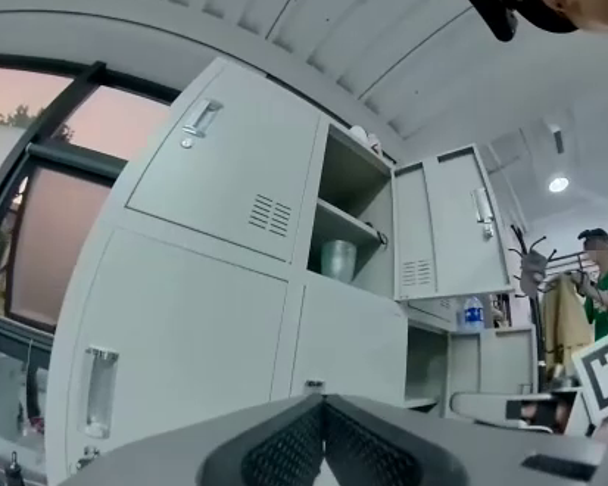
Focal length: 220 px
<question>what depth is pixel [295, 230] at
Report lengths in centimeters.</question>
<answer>The camera is 39.3 cm from pixel [295, 230].</answer>
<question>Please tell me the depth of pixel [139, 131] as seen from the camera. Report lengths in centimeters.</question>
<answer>I'd estimate 106.9 cm.</answer>
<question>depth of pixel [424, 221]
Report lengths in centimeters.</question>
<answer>Pixel [424, 221] sits about 53.0 cm away.</answer>
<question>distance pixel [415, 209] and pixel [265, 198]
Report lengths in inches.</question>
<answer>Straight line: 15.9 in.</answer>
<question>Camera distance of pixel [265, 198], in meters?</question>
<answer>Close to 0.387 m.</answer>
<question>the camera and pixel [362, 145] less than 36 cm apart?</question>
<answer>Nope</answer>
